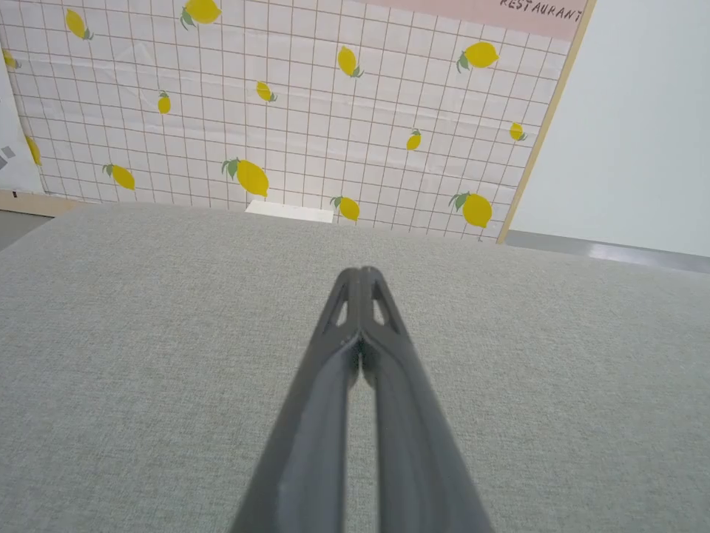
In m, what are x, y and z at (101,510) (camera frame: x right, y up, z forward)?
(-0.118, -0.114, 0.163)

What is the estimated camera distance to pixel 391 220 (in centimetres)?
95.9

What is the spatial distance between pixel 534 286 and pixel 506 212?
63.9cm

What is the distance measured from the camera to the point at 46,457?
0.578 feet

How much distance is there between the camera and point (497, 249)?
1.482 ft

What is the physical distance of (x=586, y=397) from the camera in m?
0.256

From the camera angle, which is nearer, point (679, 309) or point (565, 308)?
point (565, 308)

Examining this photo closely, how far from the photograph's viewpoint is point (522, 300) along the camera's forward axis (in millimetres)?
345

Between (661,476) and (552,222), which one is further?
(552,222)

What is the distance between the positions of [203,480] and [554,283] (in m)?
0.363

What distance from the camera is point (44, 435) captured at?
0.185 meters

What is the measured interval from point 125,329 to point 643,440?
359 mm

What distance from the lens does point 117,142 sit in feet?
2.817

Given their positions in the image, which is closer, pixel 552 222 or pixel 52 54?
pixel 52 54

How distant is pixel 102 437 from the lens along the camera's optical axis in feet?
0.621

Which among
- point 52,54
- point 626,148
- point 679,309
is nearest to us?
point 679,309

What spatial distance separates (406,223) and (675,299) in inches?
24.60

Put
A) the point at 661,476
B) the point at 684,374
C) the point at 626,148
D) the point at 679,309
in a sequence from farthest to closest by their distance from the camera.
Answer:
the point at 626,148
the point at 679,309
the point at 684,374
the point at 661,476

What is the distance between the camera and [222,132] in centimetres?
84.3

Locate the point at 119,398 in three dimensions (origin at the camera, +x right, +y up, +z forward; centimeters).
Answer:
(-13.9, -7.8, 20.8)

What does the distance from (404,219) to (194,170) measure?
55.7 cm

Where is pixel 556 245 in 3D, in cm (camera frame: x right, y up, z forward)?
(66.0, 7.1, 119.2)

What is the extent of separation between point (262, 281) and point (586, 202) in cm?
114.5
